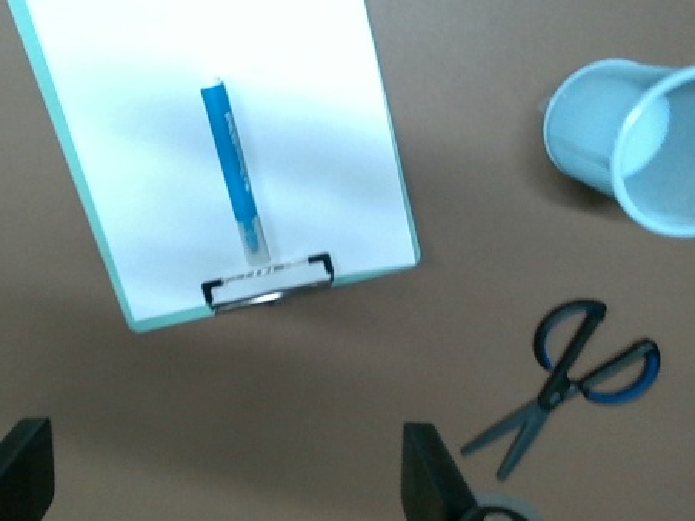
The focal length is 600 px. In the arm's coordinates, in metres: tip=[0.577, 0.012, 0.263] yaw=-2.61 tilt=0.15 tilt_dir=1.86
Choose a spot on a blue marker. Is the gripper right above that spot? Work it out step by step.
Blue marker: at (216, 96)
Where the gripper would land: (266, 208)
Error right in the picture ≈ -0.031 m
Error up in the picture ≈ 0.077 m
Picture right, in the arm's axes = (cos(yaw), sin(yaw)) = (cos(-2.61), sin(-2.61)) = (-0.862, -0.507)
Picture up, in the arm's axes = (-sin(yaw), cos(yaw)) = (0.507, -0.862)
Move = error right · picture right + error up · picture up = -0.031 · (-0.862, -0.507) + 0.077 · (0.507, -0.862) = (0.066, -0.051) m
Goal = tip + move = (0.577, 0.012) + (0.066, -0.051) = (0.643, -0.039) m
Length of the move = √(0.066² + (-0.051)²) = 0.083 m
Lined up (within 0.02 m)? 0.083 ≥ 0.02, so no
